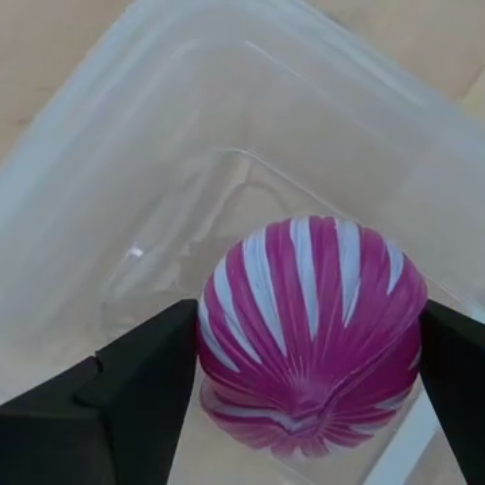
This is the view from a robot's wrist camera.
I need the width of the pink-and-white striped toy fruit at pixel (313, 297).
0.048 metres
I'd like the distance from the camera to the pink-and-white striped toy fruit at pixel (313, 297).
0.089 metres
